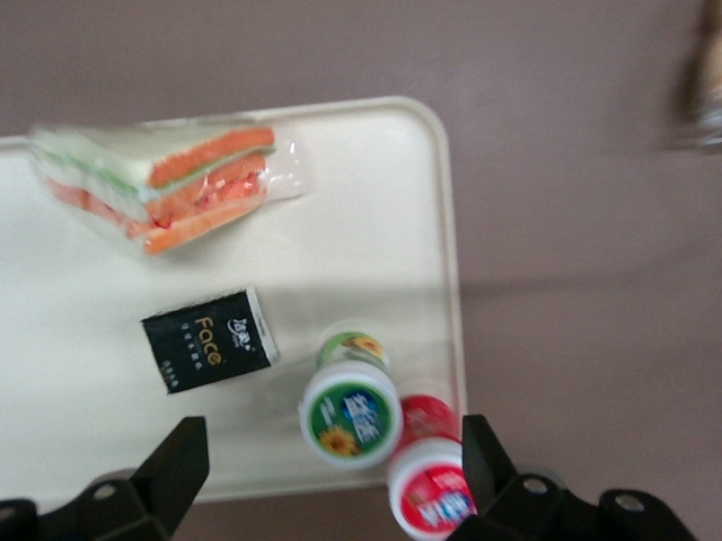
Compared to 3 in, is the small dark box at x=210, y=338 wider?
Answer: No
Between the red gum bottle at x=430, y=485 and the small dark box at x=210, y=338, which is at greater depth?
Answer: I think the small dark box.
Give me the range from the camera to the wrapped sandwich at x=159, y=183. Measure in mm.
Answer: Around 198 mm.
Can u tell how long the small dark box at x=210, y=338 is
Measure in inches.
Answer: It measures roughly 2.9 in.
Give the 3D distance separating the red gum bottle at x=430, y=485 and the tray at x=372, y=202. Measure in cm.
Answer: roughly 17.8 cm
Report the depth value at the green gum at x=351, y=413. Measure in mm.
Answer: Its depth is about 231 mm.
